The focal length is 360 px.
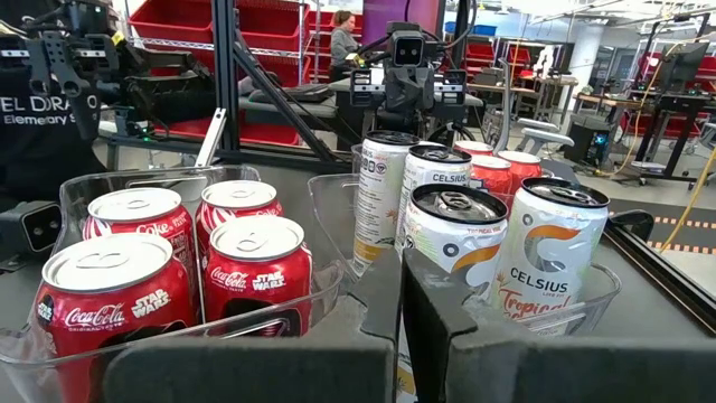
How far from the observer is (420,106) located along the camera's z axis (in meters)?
0.533

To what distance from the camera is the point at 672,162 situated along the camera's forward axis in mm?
3707

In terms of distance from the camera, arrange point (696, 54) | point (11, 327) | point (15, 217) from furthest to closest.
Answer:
point (696, 54)
point (15, 217)
point (11, 327)

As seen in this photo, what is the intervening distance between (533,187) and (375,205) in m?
0.124

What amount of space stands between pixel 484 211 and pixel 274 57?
9.236ft

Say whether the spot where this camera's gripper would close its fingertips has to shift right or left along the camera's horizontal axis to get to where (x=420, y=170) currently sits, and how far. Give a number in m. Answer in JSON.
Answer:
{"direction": "right", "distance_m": 0.030}

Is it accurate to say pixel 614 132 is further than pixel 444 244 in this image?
Yes

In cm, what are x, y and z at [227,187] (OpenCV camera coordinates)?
(-10.5, -1.2, 28.3)

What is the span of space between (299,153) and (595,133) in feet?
13.360

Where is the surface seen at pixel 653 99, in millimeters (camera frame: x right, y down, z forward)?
(3002, -1070, 3674)

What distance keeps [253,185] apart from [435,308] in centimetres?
24.5

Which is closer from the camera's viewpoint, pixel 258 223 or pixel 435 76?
pixel 258 223

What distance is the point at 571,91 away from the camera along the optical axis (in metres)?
3.989

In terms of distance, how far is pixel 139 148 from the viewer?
0.857m

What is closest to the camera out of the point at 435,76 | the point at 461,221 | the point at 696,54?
the point at 461,221

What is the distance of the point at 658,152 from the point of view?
391.8 centimetres

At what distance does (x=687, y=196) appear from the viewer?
3418 millimetres

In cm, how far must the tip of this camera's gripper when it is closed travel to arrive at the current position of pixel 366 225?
21.4

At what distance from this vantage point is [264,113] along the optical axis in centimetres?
92.7

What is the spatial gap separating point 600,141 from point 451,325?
466.5cm

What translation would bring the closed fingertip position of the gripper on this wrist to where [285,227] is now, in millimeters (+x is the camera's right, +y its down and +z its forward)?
(-60, -3, 126)

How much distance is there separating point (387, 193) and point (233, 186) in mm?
125

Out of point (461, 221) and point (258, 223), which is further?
point (258, 223)

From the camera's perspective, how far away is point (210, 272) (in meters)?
0.206

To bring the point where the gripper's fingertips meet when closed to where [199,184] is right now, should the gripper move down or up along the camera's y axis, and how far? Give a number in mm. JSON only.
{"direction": "up", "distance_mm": 38}

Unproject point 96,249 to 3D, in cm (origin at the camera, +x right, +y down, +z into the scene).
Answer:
(-14.1, 2.4, 19.1)

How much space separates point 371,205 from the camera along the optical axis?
0.312 metres
